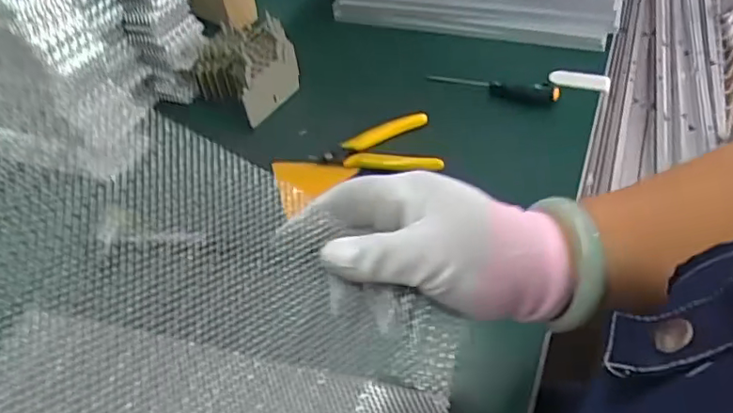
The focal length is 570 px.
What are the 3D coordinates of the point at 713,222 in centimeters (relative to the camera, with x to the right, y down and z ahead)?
(18.4, 0.9, 30.3)

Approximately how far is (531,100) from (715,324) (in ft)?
1.451

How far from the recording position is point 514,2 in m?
0.644

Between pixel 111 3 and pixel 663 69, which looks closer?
pixel 111 3

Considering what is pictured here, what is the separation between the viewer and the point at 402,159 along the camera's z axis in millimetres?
528

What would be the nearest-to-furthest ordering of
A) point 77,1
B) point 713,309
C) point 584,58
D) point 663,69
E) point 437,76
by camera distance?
point 713,309, point 77,1, point 584,58, point 437,76, point 663,69

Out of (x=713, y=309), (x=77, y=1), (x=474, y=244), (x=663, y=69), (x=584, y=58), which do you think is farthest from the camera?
(x=663, y=69)

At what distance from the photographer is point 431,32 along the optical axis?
2.315ft

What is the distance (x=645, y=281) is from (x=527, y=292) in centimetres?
6.5

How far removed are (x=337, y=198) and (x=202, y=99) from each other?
0.397 m

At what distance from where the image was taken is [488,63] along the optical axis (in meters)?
0.718

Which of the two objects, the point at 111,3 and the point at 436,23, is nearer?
the point at 111,3

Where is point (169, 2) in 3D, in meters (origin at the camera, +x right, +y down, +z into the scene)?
(-0.212, -0.219, 0.614)

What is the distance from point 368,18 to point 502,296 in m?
0.533

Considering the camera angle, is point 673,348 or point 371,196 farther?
point 371,196

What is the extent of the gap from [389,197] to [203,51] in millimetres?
406

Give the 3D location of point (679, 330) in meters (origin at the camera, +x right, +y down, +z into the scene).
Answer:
(0.111, 0.044, 0.203)

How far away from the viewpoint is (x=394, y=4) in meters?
0.702

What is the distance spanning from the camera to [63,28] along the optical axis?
586 millimetres

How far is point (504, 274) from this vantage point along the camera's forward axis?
0.896 feet

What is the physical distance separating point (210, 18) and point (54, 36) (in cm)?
21.4

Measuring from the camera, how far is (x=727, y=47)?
37.71 inches

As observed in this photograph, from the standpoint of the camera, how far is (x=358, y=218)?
295mm
